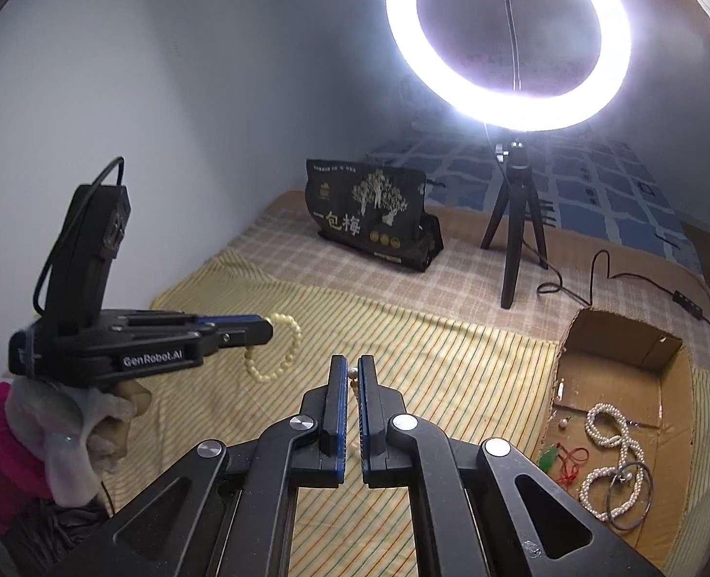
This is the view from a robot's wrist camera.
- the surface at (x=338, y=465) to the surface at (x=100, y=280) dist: 154 millimetres
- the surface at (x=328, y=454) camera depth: 70 millimetres
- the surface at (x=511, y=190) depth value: 303 millimetres
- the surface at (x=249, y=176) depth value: 599 millimetres
